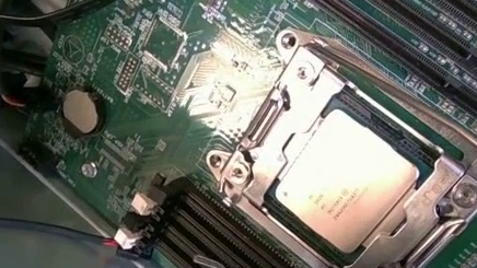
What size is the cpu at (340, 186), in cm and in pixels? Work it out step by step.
True size ≈ 4.2 cm
Edges: (307, 226), (380, 139)
Apparent size = √((380 - 307)² + (226 - 139)²) = 114 px
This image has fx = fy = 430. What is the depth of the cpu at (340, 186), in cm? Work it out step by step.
Distance = focal length × true size / apparent size = 430 × 4.2 / 114 = 15.8 cm
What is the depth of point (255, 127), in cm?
16.5
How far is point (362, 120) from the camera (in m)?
0.150
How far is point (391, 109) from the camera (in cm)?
14.8
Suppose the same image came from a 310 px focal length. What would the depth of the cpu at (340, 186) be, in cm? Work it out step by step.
Distance = focal length × true size / apparent size = 310 × 4.2 / 114 = 11.4 cm
